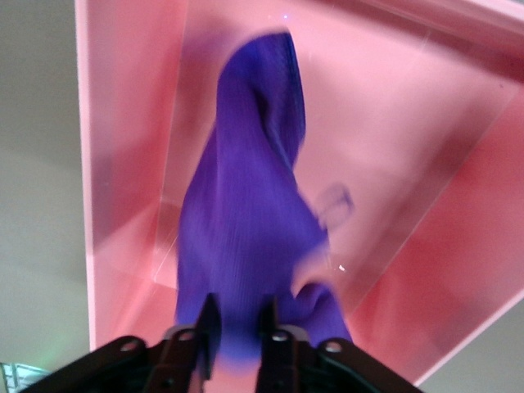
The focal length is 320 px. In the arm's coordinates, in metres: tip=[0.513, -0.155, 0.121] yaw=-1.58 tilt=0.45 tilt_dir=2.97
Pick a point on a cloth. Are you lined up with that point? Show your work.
Cloth: pixel (248, 228)
Spot straight below the gripper: (243, 313)
Error right in the picture ~ 0.004 m
Error up in the picture ~ 0.048 m
Picture right, in the arm's axes = (cos(yaw), sin(yaw)) = (cos(-1.58), sin(-1.58)) = (-0.009, -1.000)
Picture up, in the arm's axes = (-sin(yaw), cos(yaw)) = (1.000, -0.009)
Move = error right * picture right + error up * picture up = 0.004 * (-0.009, -1.000) + 0.048 * (1.000, -0.009) = (0.048, -0.004) m
New position = tip + move = (0.513, -0.155) + (0.048, -0.004) = (0.561, -0.159) m
Distance to move = sqrt(0.048**2 + (-0.004)**2) = 0.048 m
Lined up (within 0.02 m)? 0.048 >= 0.02, so no
